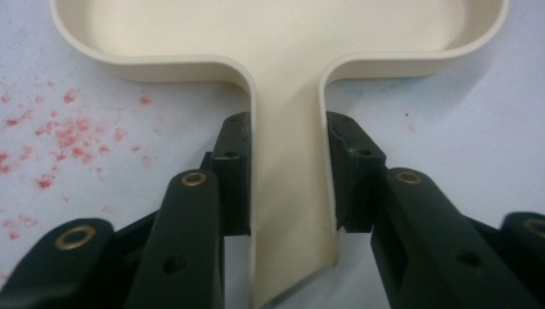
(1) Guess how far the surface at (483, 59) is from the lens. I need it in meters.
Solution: 0.12 meters
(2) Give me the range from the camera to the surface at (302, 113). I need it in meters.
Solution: 0.11 meters
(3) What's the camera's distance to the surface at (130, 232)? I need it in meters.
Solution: 0.07 meters
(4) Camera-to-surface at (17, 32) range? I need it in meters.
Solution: 0.13 meters
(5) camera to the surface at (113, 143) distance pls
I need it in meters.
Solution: 0.11 meters
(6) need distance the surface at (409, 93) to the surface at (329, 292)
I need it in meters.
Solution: 0.09 meters
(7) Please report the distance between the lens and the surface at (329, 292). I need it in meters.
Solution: 0.10 meters
